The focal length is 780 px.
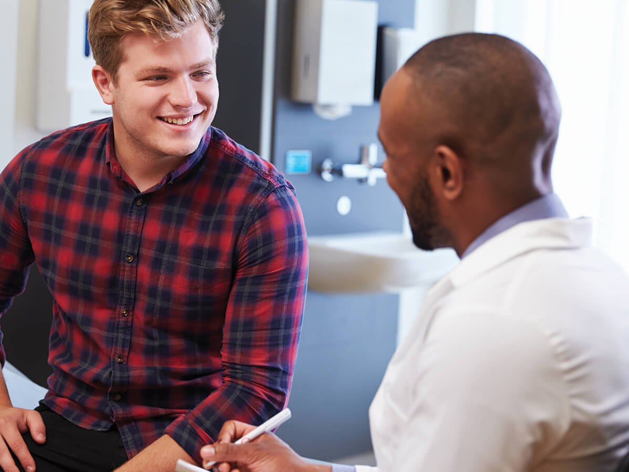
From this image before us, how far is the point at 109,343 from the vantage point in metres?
1.25

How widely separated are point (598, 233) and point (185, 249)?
5.19 feet

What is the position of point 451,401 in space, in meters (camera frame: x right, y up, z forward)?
(0.11, -0.14, 0.65)

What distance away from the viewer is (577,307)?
2.19 feet

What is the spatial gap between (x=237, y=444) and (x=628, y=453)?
0.50 m

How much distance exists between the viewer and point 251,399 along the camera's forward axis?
1.18 metres

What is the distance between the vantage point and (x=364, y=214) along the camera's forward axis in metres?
2.68

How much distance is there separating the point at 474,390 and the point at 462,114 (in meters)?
0.25

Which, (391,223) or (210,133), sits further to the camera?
(391,223)

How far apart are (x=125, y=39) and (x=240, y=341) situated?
1.65ft

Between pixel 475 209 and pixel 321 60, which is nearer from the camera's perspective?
pixel 475 209

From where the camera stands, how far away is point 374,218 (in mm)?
2724

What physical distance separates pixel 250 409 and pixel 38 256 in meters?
0.47

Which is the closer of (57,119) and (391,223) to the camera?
(57,119)

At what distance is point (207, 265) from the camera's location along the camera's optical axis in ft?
4.02

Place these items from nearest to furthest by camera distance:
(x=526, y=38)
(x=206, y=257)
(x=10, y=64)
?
(x=206, y=257)
(x=10, y=64)
(x=526, y=38)

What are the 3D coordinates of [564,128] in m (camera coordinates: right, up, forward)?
(0.79, 0.34, 2.50)

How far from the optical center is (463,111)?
2.38 ft

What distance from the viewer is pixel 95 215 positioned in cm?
129

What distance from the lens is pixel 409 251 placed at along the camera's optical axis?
104 inches

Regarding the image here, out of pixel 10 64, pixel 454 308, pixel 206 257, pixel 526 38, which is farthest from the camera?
pixel 526 38

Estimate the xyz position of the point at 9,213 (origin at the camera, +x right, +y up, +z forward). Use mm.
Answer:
(-525, 38, 1324)

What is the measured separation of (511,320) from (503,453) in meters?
0.11
